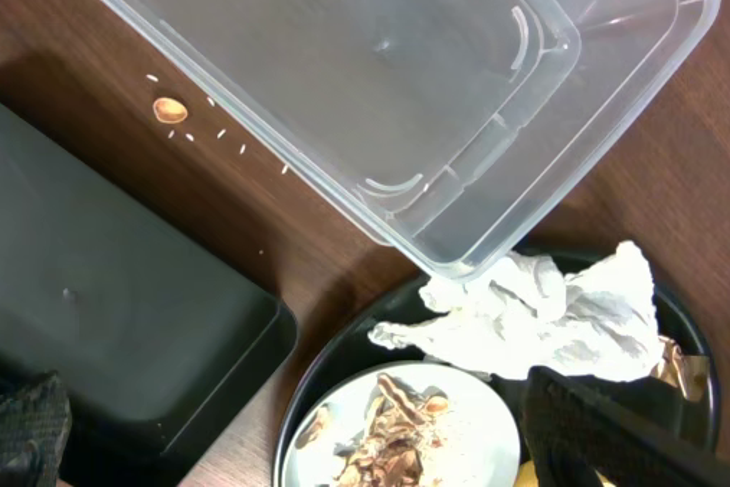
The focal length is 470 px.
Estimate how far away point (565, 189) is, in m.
0.231
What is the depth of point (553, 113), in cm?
29.2
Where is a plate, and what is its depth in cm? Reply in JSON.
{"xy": [485, 453], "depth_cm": 36.7}
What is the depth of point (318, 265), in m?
0.334
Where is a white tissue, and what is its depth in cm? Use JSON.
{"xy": [533, 316], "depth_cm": 31.8}
